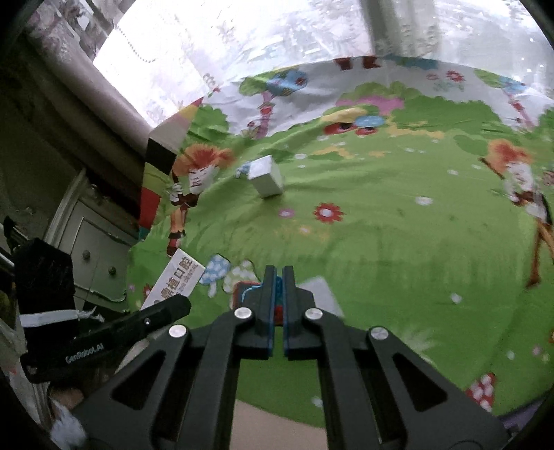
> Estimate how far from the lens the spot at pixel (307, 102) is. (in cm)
approximately 41.0 centimetres
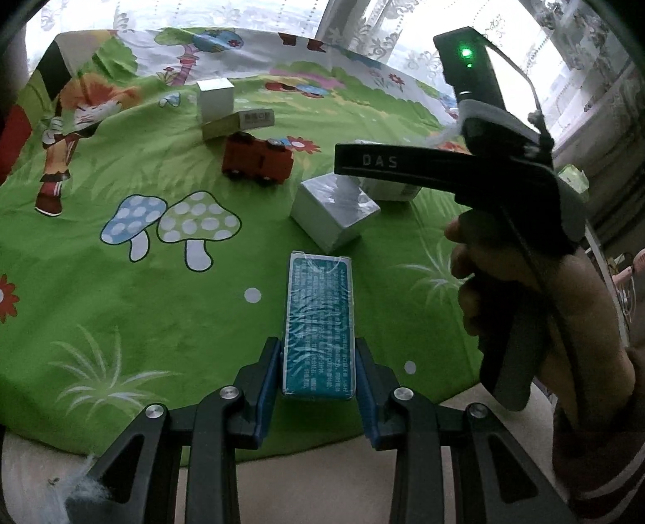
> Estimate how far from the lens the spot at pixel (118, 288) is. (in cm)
approximately 11.3 centimetres
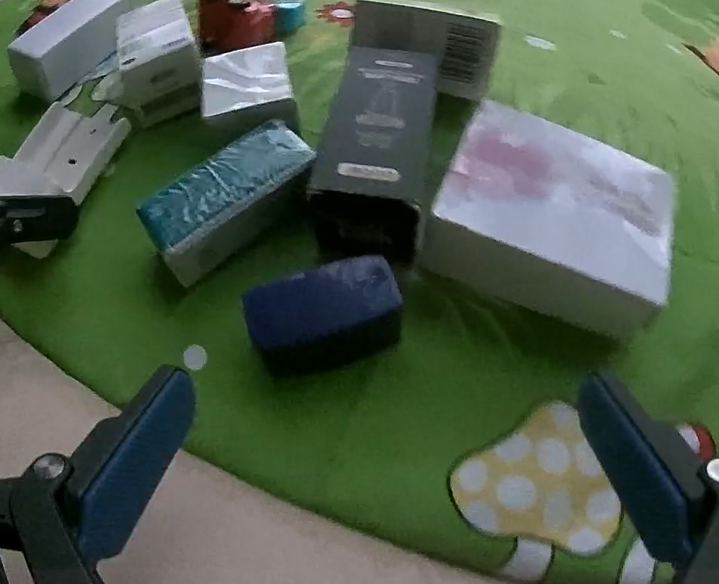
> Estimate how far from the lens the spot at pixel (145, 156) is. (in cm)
approximately 20.6 centimetres
